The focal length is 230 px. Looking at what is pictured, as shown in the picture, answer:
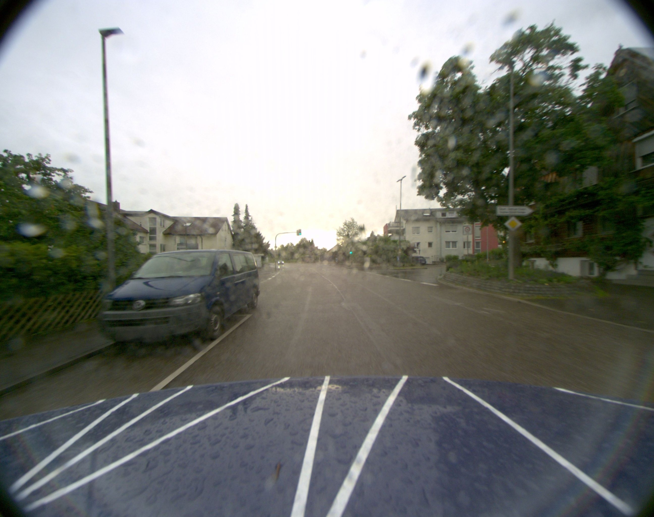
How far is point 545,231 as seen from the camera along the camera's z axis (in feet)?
44.4

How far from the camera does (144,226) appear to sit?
3459 centimetres

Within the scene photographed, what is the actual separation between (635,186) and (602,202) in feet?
3.43

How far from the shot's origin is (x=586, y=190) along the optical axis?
37.7 ft

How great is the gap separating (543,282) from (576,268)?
7.31 meters

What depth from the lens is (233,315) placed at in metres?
5.75

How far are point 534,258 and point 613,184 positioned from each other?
6.30m

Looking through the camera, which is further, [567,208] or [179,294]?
[567,208]

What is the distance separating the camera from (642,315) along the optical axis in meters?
5.39

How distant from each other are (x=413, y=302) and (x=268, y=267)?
38643 millimetres

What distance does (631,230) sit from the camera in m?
9.48

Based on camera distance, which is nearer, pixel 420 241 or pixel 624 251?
pixel 624 251

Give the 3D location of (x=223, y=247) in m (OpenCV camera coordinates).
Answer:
(-18.67, -2.49, 41.06)

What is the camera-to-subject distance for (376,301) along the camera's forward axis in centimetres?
861

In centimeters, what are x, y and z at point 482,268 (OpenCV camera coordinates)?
(800, 37, 1190)

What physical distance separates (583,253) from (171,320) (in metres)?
17.5

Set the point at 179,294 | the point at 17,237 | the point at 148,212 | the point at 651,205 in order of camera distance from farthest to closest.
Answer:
the point at 148,212 > the point at 17,237 > the point at 651,205 > the point at 179,294

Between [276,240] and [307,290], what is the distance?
26.2m

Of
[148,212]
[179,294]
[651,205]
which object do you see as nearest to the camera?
[179,294]

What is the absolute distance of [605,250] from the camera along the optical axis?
10.6 meters

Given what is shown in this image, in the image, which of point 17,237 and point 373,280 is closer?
point 17,237

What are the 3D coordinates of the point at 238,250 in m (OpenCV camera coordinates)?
(-18.39, -2.20, 47.04)

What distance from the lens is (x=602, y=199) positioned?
32.2 feet
